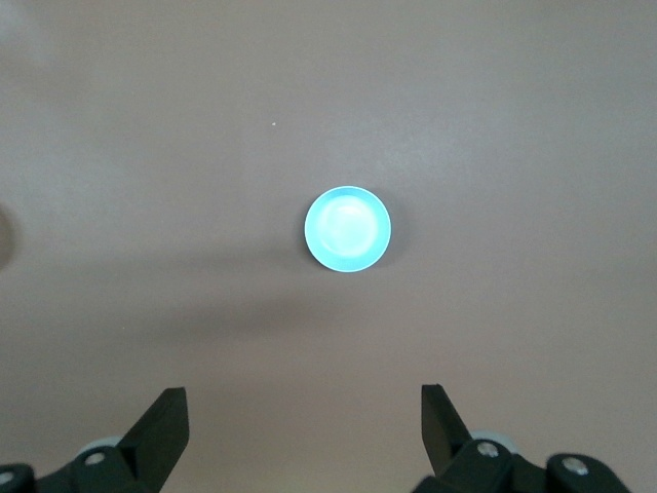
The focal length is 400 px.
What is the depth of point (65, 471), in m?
0.102
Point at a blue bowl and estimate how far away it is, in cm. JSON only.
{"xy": [347, 220], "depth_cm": 59.2}
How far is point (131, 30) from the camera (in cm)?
55.9
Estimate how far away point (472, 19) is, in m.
0.550
